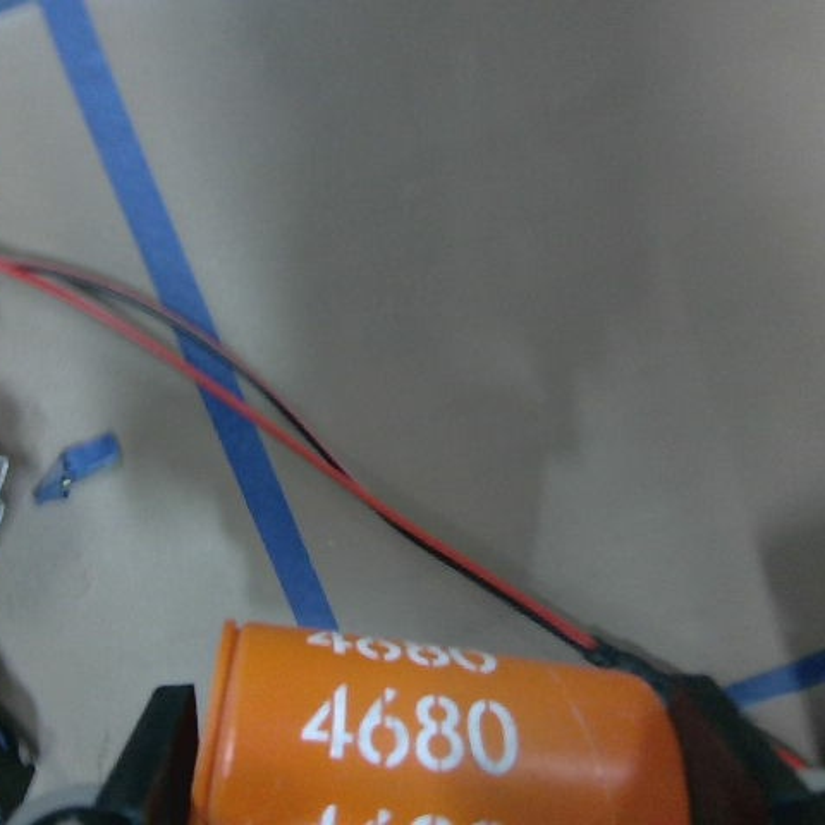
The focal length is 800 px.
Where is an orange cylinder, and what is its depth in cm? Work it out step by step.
Pixel: (334, 729)
Endpoints: (208, 723), (669, 723)
Size in pixels = 669 - 208 = 461 px
True size ≈ 7.6 cm
Depth = focal length · true size / size in pixels = 800 · 7.6 / 461 = 13.2 cm
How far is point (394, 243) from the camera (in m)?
0.20
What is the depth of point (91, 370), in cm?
20.1
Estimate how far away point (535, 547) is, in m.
0.22
